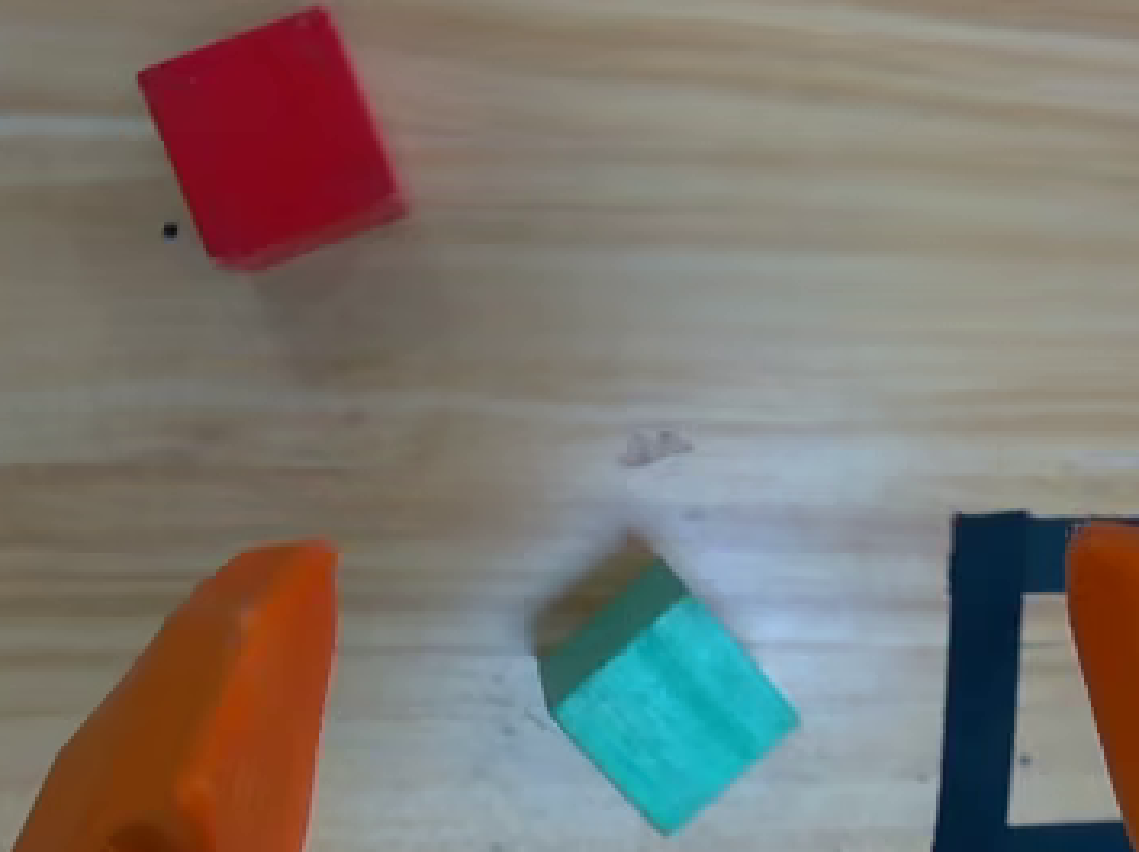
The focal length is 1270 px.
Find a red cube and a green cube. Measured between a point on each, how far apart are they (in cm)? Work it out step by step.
Red cube: at (268, 130), depth ≈ 24.8 cm
Green cube: at (661, 689), depth ≈ 27.4 cm
Offset in the image plane ≈ 13.8 cm
Depth offset = 27.4 - 24.8 = 2.6 cm
Straight-line distance = sqrt(offset in the image plane^2 + depth offset^2) = sqrt(13.8^2 + 2.6^2) = 14.0 cm
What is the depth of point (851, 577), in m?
0.32
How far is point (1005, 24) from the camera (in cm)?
30.2
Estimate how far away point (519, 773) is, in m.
0.32
